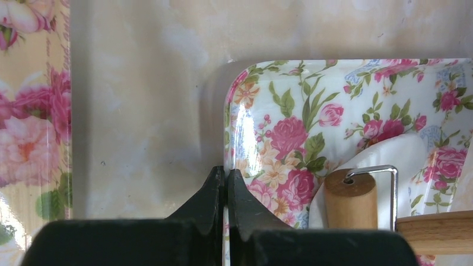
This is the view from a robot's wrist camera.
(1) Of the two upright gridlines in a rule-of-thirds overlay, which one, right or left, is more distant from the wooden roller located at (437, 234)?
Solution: left
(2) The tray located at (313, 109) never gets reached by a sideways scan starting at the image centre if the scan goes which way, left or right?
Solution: left
